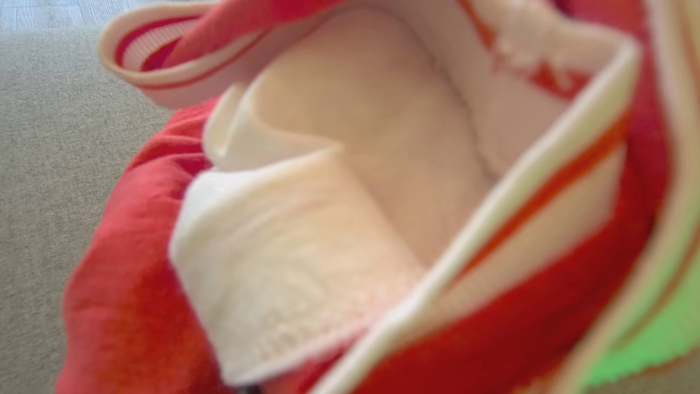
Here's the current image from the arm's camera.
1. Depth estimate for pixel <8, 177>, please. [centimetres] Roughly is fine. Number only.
50
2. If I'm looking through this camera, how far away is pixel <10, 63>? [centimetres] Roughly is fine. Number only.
63
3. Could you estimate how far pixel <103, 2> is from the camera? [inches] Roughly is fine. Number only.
32
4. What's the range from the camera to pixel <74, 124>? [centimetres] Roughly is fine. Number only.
59
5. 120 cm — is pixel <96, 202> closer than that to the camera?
yes
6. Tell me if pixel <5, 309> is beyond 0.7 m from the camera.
no
